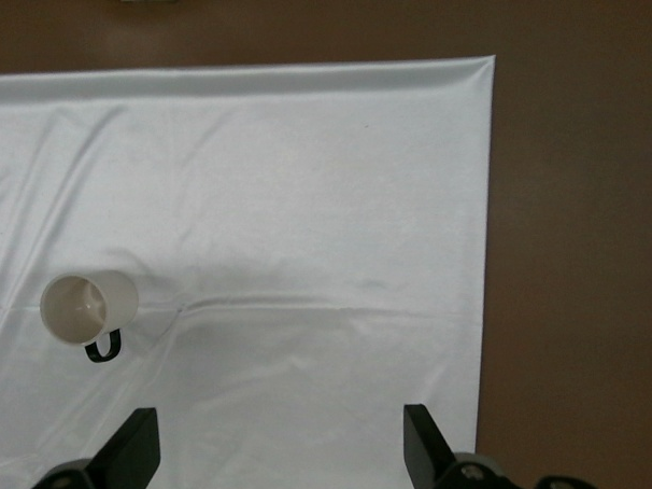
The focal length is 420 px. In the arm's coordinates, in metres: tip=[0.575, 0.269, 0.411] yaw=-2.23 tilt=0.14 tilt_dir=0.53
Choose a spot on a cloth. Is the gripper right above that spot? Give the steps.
Cloth: pixel (292, 212)
Spot straight below the gripper: (339, 283)
Error right in the picture ~ -0.064 m
Error up in the picture ~ 0.099 m
Picture right, in the arm's axes = (cos(yaw), sin(yaw)) = (cos(-2.23), sin(-2.23)) = (-0.612, -0.790)
Picture up, in the arm's axes = (-sin(yaw), cos(yaw)) = (0.790, -0.612)
Move = error right * picture right + error up * picture up = -0.064 * (-0.612, -0.790) + 0.099 * (0.790, -0.612) = (0.117, -0.010) m
Goal = tip + move = (0.575, 0.269) + (0.117, -0.010) = (0.692, 0.259) m
Length of the move = sqrt(0.117**2 + (-0.010)**2) = 0.117 m
Lined up (within 0.02 m)? 0.117 >= 0.02, so no
